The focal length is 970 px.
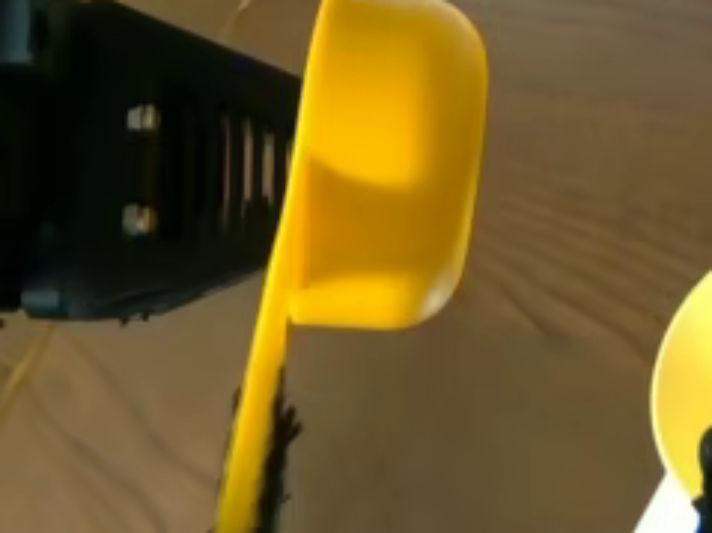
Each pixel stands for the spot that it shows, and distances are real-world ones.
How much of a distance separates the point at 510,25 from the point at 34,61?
0.539m

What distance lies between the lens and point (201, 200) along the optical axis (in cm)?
19.9

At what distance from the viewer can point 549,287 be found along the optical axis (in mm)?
540

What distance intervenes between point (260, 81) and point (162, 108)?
22mm

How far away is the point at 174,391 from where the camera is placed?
2.520ft

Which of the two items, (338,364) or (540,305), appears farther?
(338,364)

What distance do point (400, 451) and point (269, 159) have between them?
0.387 meters

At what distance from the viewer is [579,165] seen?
0.565m

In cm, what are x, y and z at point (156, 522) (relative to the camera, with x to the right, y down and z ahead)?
(-14.5, 18.4, 70.4)

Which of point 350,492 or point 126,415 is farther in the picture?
point 126,415

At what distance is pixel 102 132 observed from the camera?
0.189 meters

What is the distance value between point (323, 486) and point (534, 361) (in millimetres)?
160

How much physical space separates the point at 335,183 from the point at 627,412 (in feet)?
1.179

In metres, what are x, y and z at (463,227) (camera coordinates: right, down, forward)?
(0.017, -0.006, 0.156)

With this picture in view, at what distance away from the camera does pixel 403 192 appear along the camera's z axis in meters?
0.149

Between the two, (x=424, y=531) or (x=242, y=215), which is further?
(x=424, y=531)

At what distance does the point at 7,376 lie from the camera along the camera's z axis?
0.991m

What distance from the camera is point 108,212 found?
0.189 meters

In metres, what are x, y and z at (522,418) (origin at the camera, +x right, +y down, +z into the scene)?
(0.085, 0.078, 0.512)

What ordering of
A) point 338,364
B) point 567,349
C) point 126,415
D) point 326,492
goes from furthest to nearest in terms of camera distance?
point 126,415 > point 338,364 > point 326,492 > point 567,349

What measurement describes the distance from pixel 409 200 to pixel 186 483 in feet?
1.938

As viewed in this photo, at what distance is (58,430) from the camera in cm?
88.3

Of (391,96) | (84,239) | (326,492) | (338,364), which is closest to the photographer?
(391,96)
